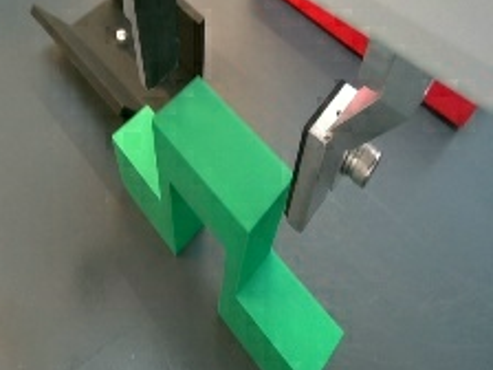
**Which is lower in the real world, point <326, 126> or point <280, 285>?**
point <280, 285>

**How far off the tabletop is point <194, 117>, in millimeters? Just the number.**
99

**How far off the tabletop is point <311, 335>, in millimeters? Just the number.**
45

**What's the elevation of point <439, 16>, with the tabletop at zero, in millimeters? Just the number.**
183

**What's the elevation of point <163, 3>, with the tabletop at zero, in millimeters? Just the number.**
123

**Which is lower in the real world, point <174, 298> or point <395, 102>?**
point <174, 298>

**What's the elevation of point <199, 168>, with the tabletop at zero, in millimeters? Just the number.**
99

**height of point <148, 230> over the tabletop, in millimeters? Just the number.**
0

